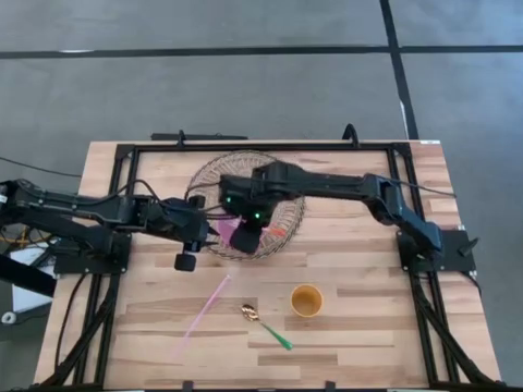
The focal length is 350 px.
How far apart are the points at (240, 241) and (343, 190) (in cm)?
25.3
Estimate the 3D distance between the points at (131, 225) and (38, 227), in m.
0.266
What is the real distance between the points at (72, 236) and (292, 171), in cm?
57.6
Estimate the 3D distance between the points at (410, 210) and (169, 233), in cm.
55.2
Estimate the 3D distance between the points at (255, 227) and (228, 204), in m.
0.092
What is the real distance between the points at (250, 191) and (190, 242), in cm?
20.1
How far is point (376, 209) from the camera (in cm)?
70.8
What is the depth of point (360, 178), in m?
0.688
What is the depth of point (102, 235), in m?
0.908
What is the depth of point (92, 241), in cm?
88.8
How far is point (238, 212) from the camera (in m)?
0.785
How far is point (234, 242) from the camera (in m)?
0.769
